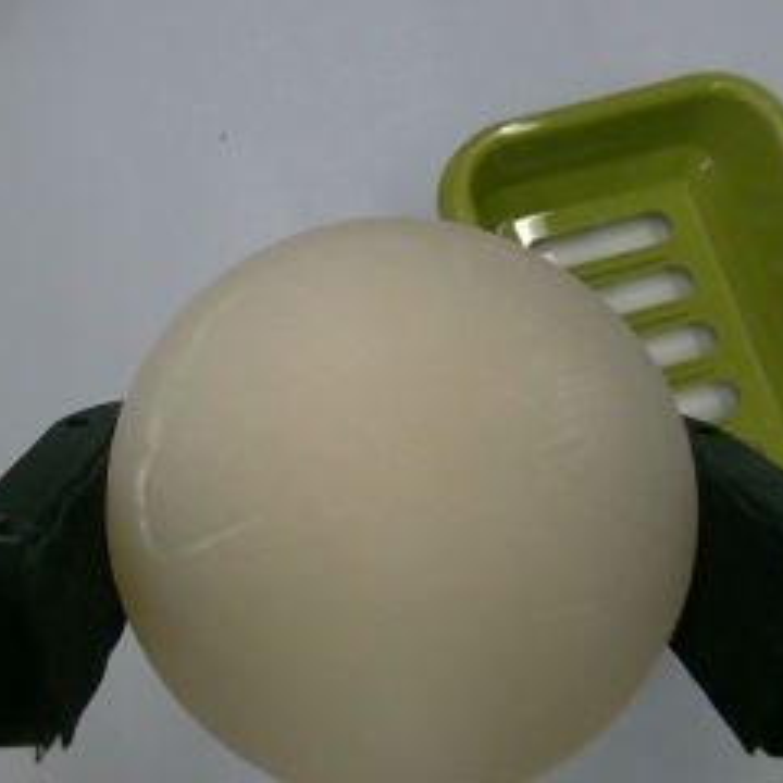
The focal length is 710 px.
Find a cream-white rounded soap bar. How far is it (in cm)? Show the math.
Pixel: (402, 471)
Edge pixels: (109, 500), (693, 500)
Apparent size = 693 - 109 = 584 px
True size ≈ 6.4 cm
Distance from the camera = focal length * true size / apparent size = 710 * 6.4 / 584 = 7.8 cm
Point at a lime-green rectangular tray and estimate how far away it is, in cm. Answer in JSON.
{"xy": [654, 184], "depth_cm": 20.0}
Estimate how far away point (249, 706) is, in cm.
7.5
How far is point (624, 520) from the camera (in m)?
0.073
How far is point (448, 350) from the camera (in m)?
0.073
